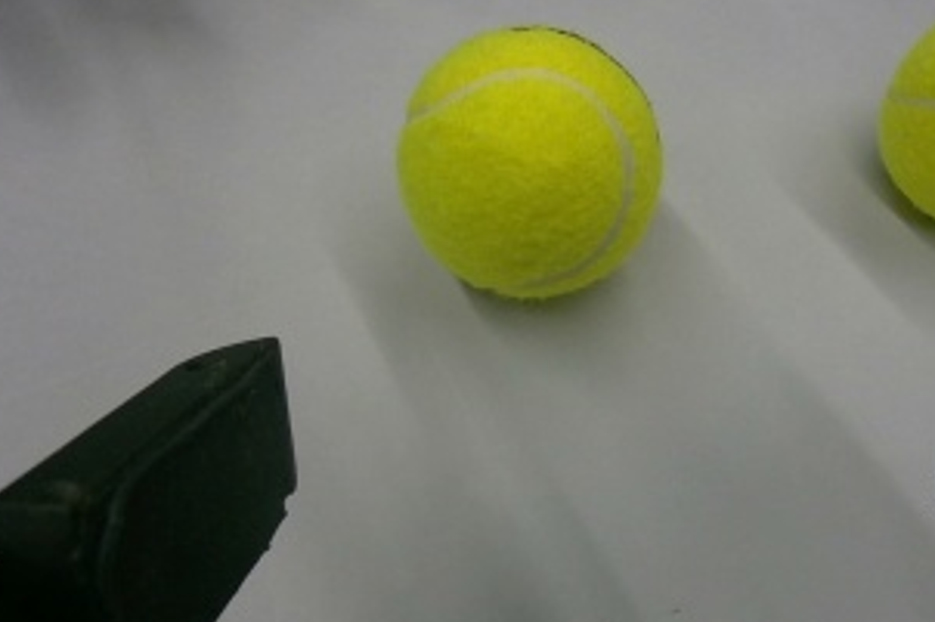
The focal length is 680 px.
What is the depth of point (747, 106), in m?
0.237
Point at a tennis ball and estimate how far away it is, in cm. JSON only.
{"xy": [530, 143], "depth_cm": 13.9}
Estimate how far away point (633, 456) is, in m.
0.168
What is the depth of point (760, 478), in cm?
16.8
